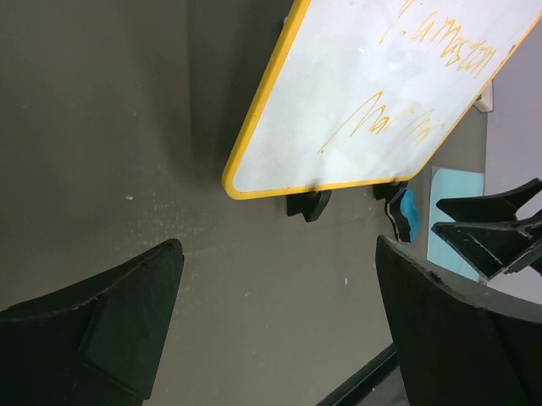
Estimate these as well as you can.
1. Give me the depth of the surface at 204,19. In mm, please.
219
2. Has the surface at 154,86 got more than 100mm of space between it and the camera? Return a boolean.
true
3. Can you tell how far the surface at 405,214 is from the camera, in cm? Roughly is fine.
41
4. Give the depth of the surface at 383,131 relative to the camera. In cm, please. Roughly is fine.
28
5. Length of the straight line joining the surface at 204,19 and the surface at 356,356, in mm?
374
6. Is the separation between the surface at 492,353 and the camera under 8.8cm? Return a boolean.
true
